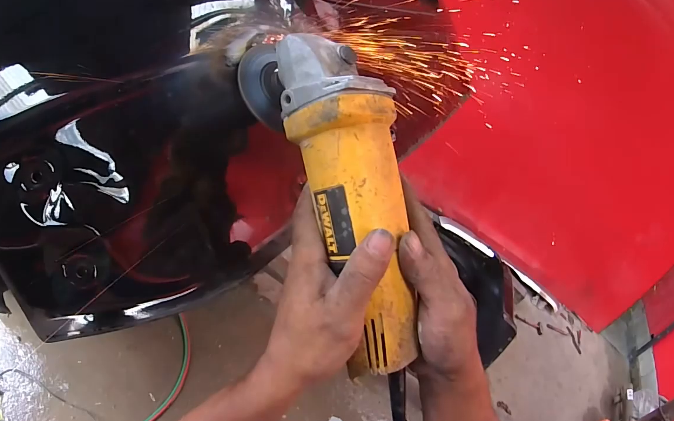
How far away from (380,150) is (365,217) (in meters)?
0.047

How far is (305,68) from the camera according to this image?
24.1cm

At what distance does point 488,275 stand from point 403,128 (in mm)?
2101

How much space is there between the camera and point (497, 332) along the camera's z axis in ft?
6.685

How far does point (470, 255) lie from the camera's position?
234.9 centimetres

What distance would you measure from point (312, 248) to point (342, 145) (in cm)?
7.3

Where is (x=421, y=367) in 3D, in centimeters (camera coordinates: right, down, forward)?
(7.5, 12.7, 27.3)

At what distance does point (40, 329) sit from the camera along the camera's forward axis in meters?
0.179

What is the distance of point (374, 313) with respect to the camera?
23.6 centimetres

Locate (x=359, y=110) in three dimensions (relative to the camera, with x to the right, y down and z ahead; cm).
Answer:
(1.6, -6.4, 22.5)

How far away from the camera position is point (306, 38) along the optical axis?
24.5cm

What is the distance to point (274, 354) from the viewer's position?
9.23 inches

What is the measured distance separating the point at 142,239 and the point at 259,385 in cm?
14.0

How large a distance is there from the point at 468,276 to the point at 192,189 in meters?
2.257

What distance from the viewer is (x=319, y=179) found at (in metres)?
0.243

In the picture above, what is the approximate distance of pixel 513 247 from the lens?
2.732 meters

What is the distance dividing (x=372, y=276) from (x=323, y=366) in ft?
0.225

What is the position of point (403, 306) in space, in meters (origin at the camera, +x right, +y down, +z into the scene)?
(0.048, 0.066, 0.243)
